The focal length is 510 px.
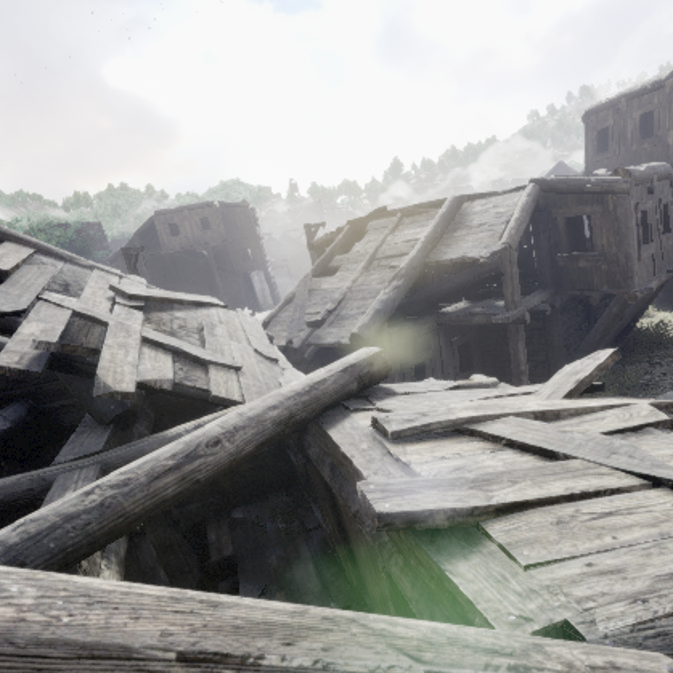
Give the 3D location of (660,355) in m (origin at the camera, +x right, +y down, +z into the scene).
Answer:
(10.43, 0.60, 15.44)

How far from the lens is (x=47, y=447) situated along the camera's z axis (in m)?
9.35

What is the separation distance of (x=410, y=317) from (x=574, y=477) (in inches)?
482

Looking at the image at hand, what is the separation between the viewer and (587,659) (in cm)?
129

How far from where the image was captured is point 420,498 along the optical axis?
2.85 meters

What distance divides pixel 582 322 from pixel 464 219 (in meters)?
5.19

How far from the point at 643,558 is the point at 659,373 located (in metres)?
14.0

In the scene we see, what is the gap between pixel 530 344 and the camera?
15068 millimetres

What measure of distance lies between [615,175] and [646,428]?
1058 centimetres

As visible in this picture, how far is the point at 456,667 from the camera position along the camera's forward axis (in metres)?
1.08

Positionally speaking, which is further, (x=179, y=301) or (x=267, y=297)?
(x=267, y=297)

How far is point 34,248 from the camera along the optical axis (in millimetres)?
9018

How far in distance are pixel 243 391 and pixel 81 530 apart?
3.25 m

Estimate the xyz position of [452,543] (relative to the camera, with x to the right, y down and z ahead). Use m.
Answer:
(0.65, 1.16, 2.69)

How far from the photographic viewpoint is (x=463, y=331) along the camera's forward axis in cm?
1565

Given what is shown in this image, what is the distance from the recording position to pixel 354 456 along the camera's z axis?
4.18m

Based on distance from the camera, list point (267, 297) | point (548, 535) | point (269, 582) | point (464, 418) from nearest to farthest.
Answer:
1. point (548, 535)
2. point (464, 418)
3. point (269, 582)
4. point (267, 297)

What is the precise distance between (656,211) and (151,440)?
14913 mm

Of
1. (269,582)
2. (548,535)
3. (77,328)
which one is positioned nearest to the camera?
(548,535)

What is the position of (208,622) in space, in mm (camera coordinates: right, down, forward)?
(-248, 555, 969)

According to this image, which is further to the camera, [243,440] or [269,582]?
[269,582]

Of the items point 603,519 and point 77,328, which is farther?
point 77,328

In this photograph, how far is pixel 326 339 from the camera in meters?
13.6
